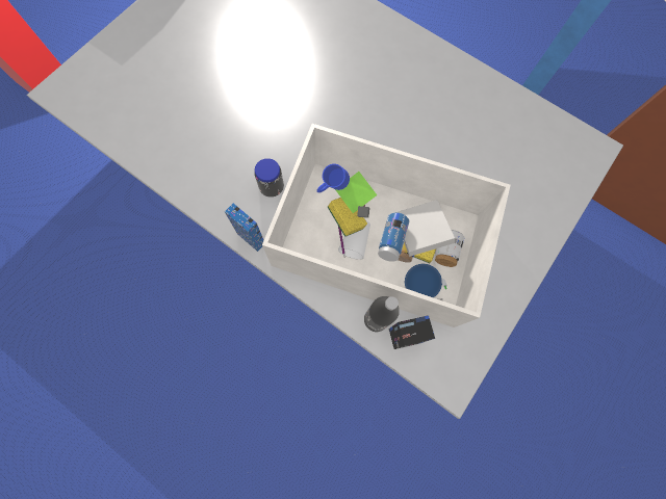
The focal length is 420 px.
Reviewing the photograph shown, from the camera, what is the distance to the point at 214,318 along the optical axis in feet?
6.21

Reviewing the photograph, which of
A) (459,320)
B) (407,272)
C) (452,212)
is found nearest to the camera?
(459,320)

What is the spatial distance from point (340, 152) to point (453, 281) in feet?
1.78

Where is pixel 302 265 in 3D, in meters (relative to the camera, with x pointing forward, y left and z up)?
(1.186, 0.087, -0.046)

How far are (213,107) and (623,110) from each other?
2178mm

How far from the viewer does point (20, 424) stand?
5.717ft

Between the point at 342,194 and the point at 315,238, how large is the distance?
0.614ft

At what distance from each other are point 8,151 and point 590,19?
2.62 m

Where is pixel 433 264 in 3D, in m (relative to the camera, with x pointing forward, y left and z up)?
(1.342, -0.323, -0.048)

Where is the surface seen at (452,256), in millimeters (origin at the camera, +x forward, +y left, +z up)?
(1280, -365, -21)

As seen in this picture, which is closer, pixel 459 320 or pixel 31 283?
pixel 459 320

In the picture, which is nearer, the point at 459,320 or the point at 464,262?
the point at 459,320

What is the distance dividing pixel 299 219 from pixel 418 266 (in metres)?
0.41

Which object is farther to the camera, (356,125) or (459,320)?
(356,125)

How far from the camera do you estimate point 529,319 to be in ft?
6.33

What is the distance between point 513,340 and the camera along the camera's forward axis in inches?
74.84

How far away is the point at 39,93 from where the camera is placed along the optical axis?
1.49 meters

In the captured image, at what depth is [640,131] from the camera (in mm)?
1667

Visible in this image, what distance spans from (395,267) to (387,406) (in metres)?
0.78

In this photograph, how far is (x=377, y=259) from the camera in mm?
1342

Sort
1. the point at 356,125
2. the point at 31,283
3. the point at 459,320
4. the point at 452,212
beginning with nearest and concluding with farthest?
the point at 459,320, the point at 452,212, the point at 356,125, the point at 31,283

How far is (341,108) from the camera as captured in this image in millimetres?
1508

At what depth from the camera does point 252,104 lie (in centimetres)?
150.3
